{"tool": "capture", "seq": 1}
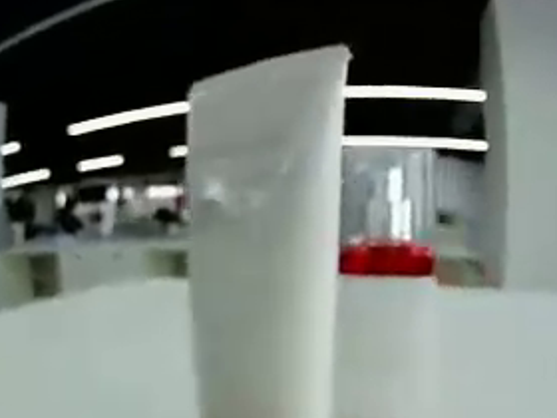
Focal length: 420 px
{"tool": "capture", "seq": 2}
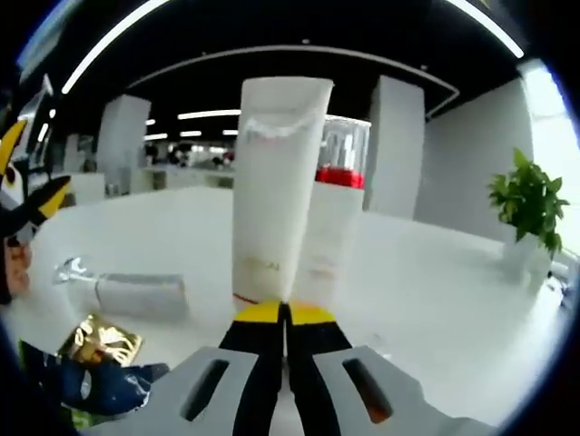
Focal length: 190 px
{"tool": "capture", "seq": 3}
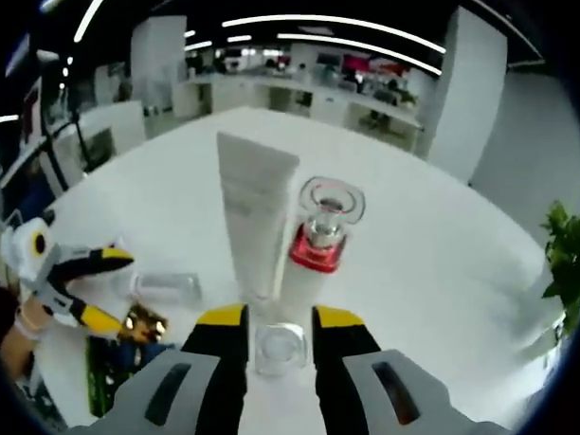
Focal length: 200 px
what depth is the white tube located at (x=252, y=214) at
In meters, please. 0.13 m
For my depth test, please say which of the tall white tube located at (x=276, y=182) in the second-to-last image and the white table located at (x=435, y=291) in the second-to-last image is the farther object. the white table
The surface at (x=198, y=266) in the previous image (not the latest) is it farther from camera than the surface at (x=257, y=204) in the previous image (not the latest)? yep
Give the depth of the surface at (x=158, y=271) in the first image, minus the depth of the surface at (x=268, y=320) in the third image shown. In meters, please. 2.51 m
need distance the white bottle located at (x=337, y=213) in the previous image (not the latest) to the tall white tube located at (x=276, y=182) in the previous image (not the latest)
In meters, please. 0.05 m
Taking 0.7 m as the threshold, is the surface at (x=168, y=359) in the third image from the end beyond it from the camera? nope
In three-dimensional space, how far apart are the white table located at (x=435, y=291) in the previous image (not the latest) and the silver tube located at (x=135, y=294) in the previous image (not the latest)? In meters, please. 0.37 m
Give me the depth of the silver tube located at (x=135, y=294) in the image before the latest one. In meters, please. 0.11 m
